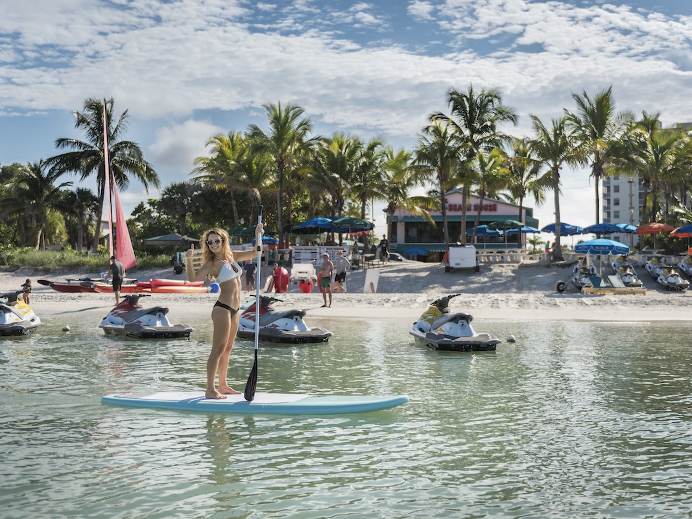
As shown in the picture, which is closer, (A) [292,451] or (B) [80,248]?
(A) [292,451]

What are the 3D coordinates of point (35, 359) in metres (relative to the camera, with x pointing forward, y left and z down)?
(12.97, 5.43, 1.74)

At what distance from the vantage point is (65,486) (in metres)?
5.98

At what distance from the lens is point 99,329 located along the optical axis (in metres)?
18.3

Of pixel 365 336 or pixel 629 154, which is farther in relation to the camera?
pixel 629 154

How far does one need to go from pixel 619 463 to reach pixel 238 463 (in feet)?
11.4

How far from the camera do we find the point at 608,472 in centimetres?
658

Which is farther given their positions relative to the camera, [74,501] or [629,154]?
[629,154]

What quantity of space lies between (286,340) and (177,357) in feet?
8.36

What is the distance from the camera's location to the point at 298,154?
43.4 metres

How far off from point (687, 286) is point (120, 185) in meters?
30.8

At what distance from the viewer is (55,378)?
10.9 meters

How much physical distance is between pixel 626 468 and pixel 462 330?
772cm

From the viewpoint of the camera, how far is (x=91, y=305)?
25.1m

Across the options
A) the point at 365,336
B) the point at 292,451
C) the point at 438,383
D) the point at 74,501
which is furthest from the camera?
the point at 365,336

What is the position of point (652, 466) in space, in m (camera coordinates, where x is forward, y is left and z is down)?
(6.77, -2.77, 1.87)

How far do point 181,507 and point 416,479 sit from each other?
1980mm

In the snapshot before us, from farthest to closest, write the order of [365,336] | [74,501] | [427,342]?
[365,336], [427,342], [74,501]

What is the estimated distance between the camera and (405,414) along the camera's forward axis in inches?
345

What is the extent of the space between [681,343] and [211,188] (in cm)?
4242

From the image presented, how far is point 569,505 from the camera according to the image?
5708 mm

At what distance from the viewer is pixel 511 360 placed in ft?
44.4

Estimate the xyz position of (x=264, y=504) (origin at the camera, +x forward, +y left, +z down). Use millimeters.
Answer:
(5645, 620, 1856)
